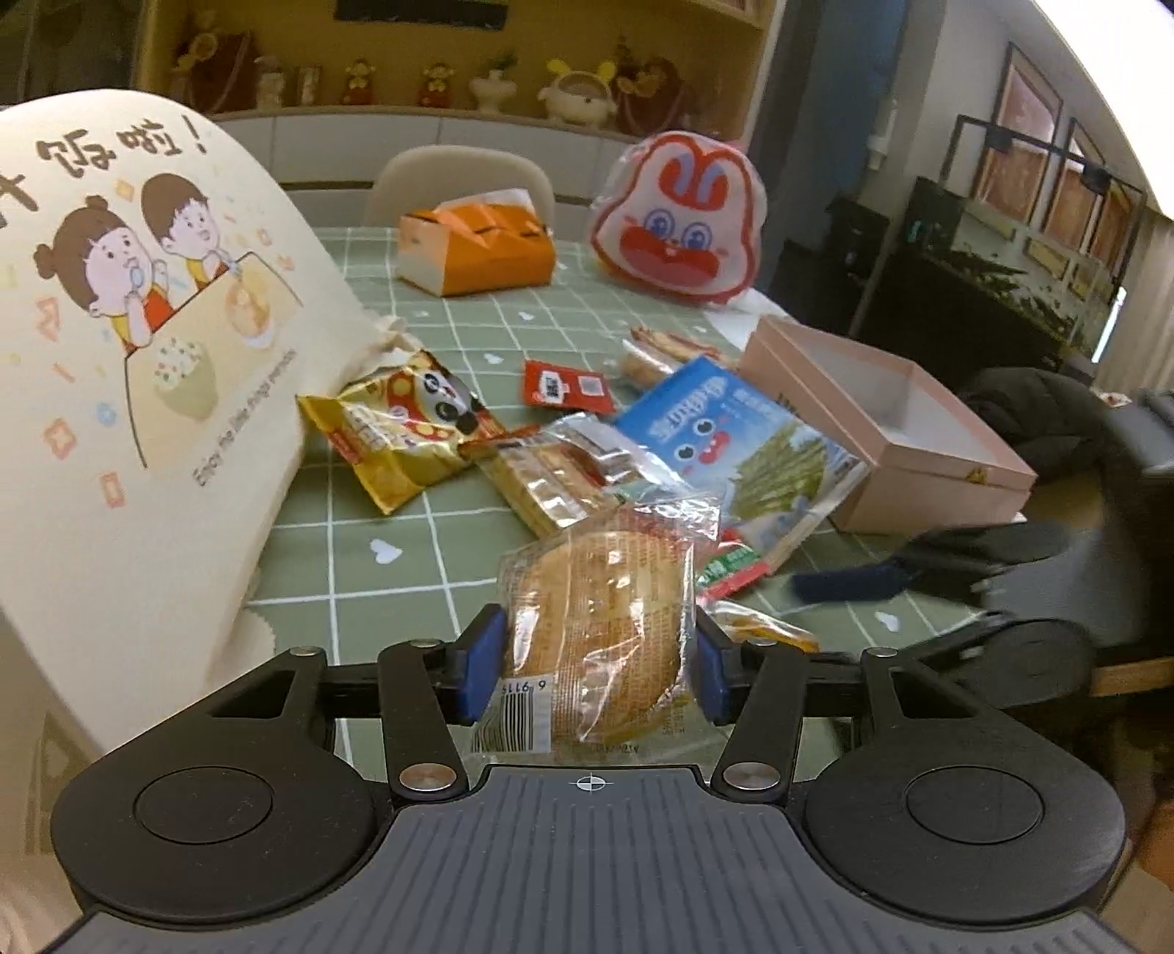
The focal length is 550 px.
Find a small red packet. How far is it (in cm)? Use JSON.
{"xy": [548, 385], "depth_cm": 38.0}
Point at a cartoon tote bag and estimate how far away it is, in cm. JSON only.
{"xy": [679, 216], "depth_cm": 58.3}
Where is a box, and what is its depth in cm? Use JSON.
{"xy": [943, 468], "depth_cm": 30.5}
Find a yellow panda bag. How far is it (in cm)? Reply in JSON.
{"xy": [401, 422], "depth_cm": 27.5}
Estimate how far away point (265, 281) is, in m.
0.24
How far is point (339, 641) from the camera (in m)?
0.19
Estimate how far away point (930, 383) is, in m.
0.46
